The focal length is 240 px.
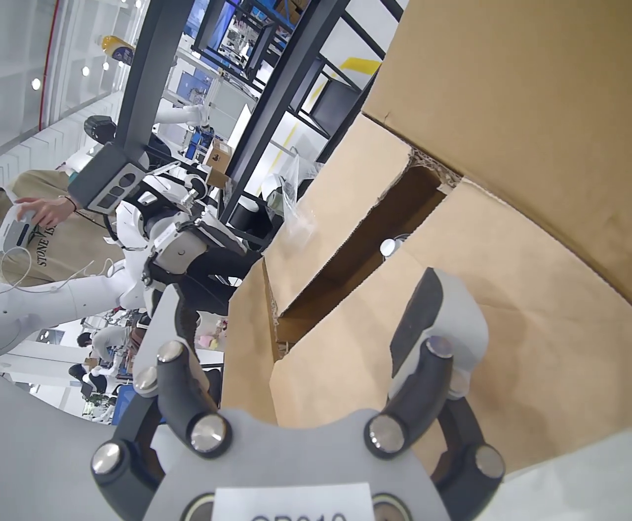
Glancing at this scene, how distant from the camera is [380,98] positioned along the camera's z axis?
22.8 centimetres

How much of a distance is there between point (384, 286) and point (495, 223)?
69 millimetres

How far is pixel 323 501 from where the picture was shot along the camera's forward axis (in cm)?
5.0

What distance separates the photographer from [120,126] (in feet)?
1.92

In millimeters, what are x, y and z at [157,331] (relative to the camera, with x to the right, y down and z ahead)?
(-56, 27, 86)

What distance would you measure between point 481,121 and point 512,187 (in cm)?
4.7

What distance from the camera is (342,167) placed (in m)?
0.26

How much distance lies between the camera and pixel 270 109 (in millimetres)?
718

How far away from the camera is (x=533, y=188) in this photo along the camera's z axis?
10.7 centimetres

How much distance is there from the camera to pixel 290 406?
0.642ft

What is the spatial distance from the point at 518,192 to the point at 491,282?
1.89 inches

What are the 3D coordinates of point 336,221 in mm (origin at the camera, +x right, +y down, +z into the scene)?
(26, -34, 244)

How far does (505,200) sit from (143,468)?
0.18 m

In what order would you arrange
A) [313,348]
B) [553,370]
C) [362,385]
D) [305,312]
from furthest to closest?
1. [305,312]
2. [313,348]
3. [362,385]
4. [553,370]

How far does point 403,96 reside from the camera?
0.20 metres

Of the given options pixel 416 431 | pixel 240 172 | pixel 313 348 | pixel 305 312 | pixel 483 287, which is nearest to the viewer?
pixel 416 431

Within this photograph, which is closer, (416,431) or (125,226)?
(416,431)

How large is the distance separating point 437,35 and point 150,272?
34.6 cm

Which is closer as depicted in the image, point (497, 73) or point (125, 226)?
point (497, 73)

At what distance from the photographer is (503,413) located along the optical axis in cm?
9.6

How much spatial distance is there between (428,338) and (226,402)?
0.987ft

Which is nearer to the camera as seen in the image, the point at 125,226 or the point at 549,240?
the point at 549,240

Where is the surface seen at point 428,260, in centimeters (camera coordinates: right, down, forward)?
(6.7, 0.2, 13.5)
